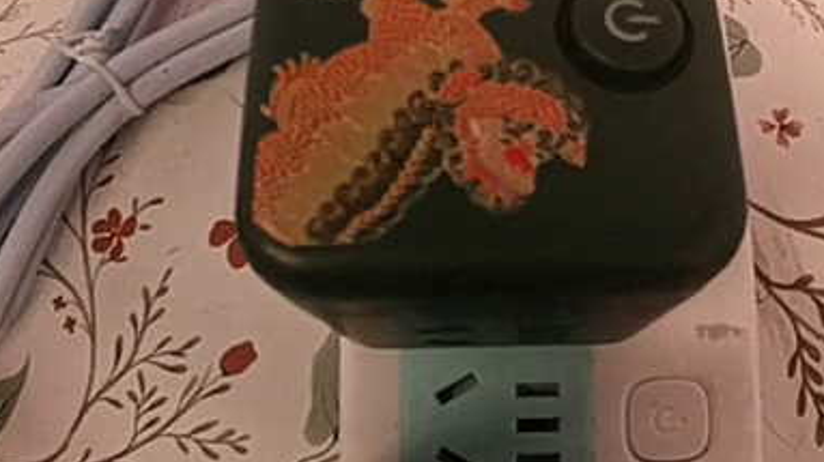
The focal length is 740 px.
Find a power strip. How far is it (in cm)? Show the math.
Position in the image: (661, 409)
Opposite edges: (341, 401), (760, 401)
Apparent size = 760 - 341 = 419 px
Physical size ≈ 7.8 cm
Distance = focal length * physical size / apparent size = 740 * 7.8 / 419 = 13.8 cm
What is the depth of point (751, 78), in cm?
17.1
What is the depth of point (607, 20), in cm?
7.5
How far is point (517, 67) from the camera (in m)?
0.08
